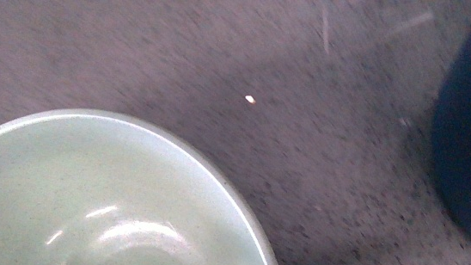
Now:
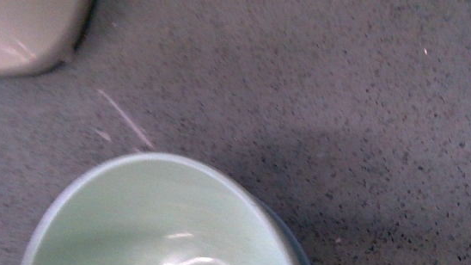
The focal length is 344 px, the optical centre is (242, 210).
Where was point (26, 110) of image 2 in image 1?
out of view
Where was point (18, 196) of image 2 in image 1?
out of view
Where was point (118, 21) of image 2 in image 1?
out of view
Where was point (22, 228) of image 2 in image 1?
out of view
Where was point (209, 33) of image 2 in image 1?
out of view
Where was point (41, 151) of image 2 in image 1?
out of view
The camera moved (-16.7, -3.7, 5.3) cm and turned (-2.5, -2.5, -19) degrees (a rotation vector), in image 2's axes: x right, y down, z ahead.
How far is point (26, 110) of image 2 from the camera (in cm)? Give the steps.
In image 1: out of view, so can't triangulate
Estimated depth ≈ 25.1 cm
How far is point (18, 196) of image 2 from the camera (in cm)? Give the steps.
In image 1: out of view, so can't triangulate
Estimated depth ≈ 23.5 cm
